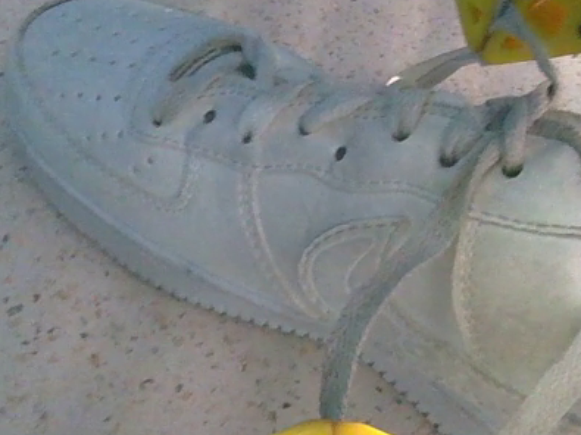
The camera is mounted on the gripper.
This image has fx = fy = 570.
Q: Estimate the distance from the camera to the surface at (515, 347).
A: 4 inches
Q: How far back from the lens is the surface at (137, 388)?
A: 7 inches
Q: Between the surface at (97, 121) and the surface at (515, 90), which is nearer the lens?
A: the surface at (97, 121)
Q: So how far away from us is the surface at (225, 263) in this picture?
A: 6 inches
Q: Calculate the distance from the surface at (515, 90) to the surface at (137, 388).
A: 8 inches
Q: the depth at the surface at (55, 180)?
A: 7 inches
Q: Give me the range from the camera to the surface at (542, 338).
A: 4 inches
